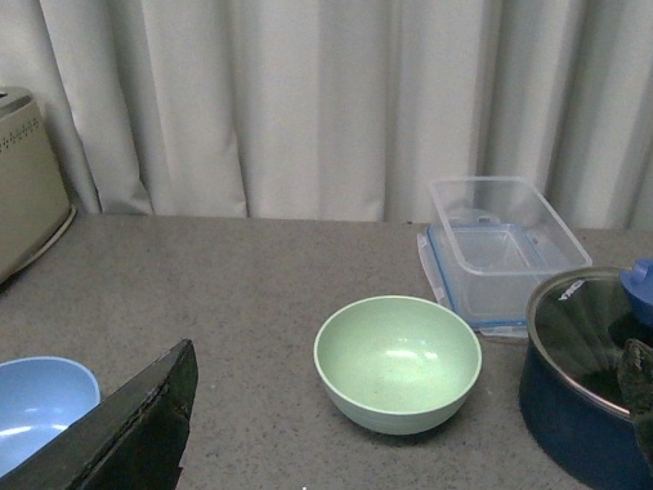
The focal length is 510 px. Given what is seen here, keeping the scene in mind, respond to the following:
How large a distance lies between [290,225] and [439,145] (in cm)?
22.4

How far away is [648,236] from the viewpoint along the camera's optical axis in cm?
65.0

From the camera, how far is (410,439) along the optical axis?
400mm

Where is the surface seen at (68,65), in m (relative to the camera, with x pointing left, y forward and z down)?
(0.296, 0.601, -0.207)

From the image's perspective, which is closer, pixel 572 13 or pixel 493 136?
pixel 572 13

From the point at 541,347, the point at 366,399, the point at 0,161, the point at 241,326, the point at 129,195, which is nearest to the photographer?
the point at 541,347

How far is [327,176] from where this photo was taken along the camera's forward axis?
0.67m

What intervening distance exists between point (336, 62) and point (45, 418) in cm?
45.2

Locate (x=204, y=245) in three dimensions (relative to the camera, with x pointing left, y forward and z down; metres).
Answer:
(0.155, 0.665, 0.001)

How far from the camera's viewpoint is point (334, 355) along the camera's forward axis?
0.43 meters

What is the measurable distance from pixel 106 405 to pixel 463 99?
1.952ft

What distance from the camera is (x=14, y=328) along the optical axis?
0.55 meters

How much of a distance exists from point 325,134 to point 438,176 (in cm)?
15.8

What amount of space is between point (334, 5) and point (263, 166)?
0.22 m

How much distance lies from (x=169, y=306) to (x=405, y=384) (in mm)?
270

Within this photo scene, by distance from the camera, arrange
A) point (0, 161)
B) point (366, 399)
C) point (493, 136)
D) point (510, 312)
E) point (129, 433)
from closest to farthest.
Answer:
1. point (129, 433)
2. point (366, 399)
3. point (510, 312)
4. point (0, 161)
5. point (493, 136)

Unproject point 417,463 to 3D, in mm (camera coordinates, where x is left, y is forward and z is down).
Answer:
(-69, 381, 163)

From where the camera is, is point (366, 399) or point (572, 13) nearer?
point (366, 399)

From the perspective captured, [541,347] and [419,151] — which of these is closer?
[541,347]

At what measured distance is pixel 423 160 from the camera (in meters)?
0.66

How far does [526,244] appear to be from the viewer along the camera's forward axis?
62.2 cm

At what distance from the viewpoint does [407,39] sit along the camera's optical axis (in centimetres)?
58.9

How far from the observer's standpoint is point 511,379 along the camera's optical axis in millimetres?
447
